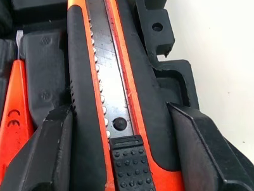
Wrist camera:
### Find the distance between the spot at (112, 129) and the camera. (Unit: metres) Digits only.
0.101

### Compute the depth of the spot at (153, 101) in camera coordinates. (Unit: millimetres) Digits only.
105

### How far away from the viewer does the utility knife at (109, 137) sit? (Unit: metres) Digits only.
0.099

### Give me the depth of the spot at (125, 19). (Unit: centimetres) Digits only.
11.6

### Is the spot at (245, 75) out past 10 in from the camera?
no

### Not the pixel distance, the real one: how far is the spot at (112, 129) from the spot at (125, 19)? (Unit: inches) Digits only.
2.0

